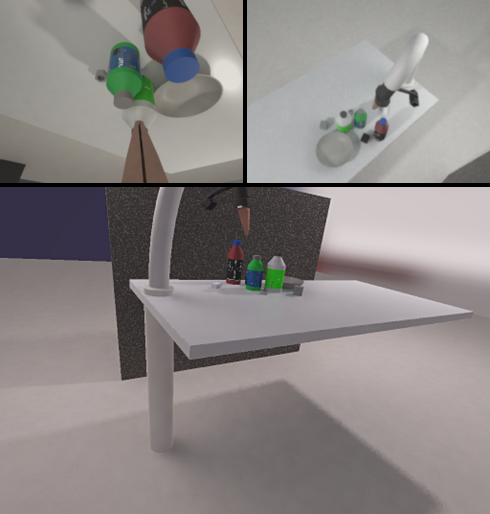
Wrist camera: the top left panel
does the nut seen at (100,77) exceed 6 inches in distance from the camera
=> Yes.
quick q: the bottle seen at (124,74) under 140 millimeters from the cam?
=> No.
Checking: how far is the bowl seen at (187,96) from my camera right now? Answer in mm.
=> 397
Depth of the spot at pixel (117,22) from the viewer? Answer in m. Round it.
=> 0.27
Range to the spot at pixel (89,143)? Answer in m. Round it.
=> 0.64
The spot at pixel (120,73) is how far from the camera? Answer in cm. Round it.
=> 24
